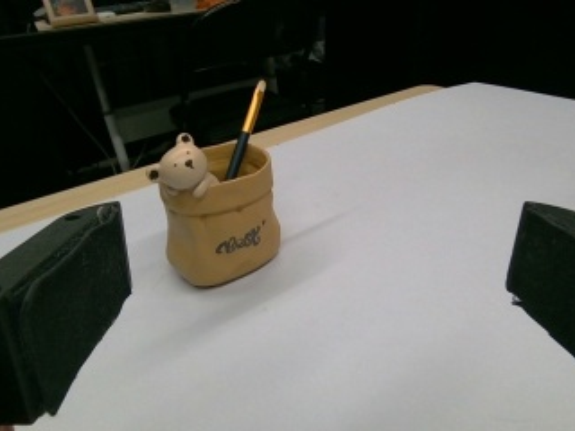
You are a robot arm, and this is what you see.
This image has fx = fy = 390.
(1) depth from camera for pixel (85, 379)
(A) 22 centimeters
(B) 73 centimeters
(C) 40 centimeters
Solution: (A) 22 centimeters
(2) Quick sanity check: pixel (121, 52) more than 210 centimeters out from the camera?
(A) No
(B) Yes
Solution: (A) No
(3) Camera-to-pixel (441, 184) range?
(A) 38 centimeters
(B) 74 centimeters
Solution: (A) 38 centimeters
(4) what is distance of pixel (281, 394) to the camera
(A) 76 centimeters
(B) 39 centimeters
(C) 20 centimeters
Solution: (C) 20 centimeters
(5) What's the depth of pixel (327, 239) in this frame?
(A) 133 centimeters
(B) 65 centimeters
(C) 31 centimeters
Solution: (C) 31 centimeters
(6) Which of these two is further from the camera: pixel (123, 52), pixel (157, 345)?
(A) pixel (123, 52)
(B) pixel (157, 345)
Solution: (A) pixel (123, 52)
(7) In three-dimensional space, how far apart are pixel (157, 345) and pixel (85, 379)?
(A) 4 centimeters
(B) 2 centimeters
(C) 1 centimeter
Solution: (A) 4 centimeters
